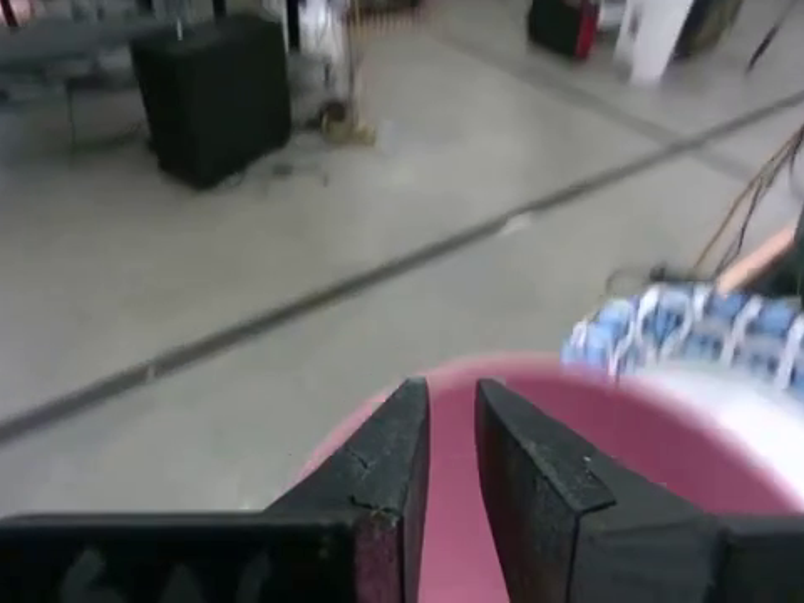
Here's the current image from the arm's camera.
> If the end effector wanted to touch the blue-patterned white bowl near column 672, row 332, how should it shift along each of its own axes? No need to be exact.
14 cm to the right; 6 cm down; 19 cm forward
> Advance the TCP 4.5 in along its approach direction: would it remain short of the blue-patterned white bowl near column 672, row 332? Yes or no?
yes
